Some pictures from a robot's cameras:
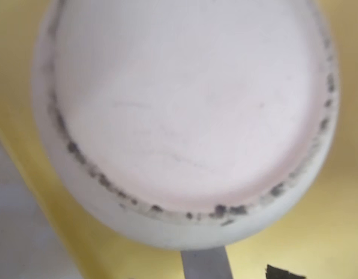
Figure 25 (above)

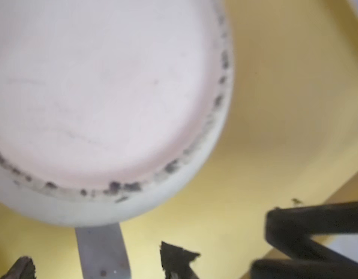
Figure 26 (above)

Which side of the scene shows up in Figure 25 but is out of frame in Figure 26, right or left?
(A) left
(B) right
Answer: (A) left
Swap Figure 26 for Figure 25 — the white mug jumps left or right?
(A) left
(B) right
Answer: (B) right
